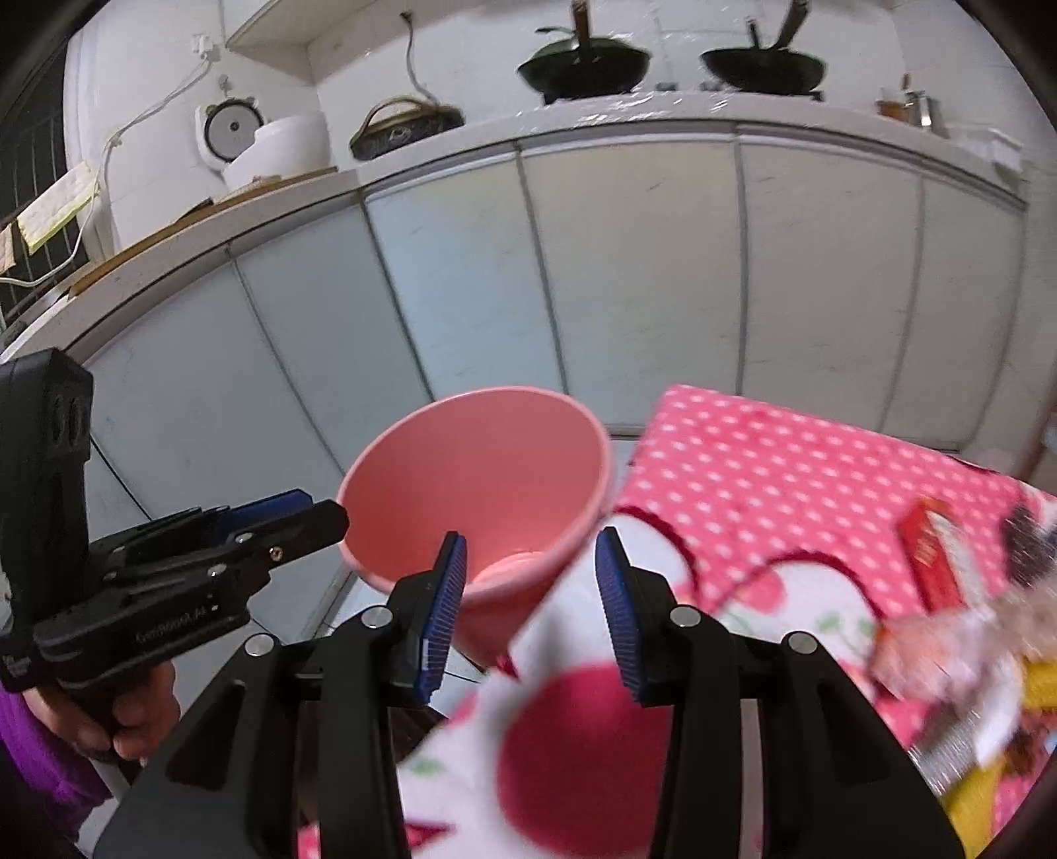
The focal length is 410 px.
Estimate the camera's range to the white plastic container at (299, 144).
687 mm.
